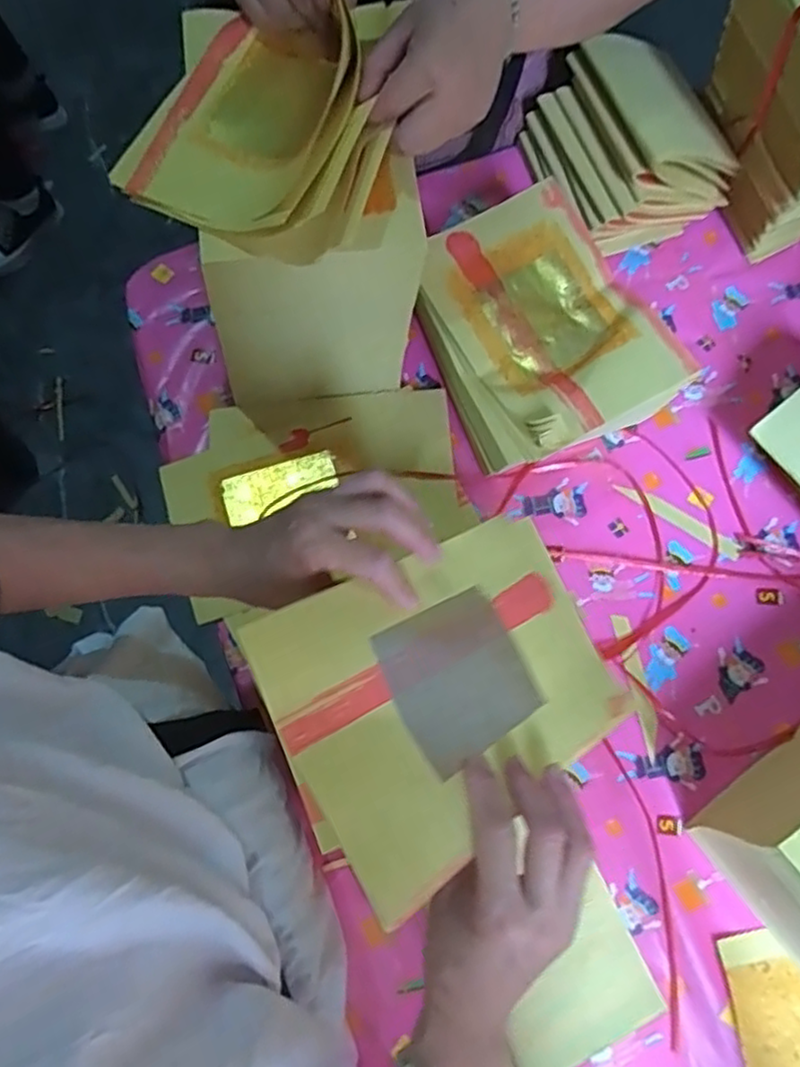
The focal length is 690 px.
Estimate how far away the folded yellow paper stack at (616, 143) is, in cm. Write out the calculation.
Opposite edges: (571, 51), (696, 219)
Real size ≈ 20.5 cm
Size in the image = √((696 − 571)² + (219 − 51)²) = 209 px
Distance from the camera = focal length × real size ÷ size in the image = 690 × 20.5 ÷ 209 = 67.7 cm
